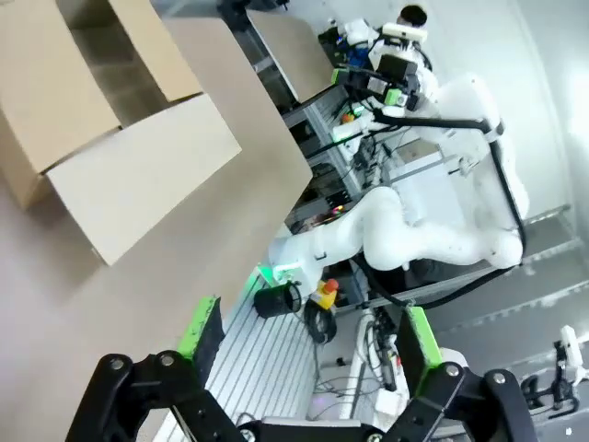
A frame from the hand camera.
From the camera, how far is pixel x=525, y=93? 2.363 m, roughly.
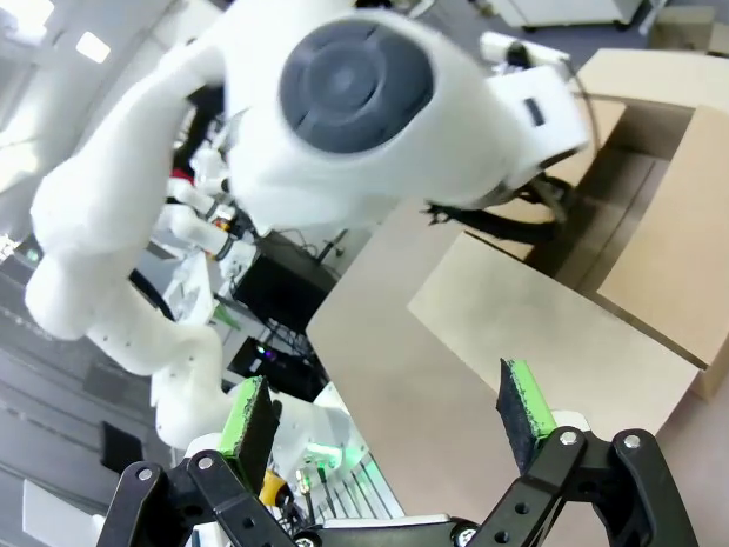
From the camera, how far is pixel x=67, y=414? 3.169 m, roughly.
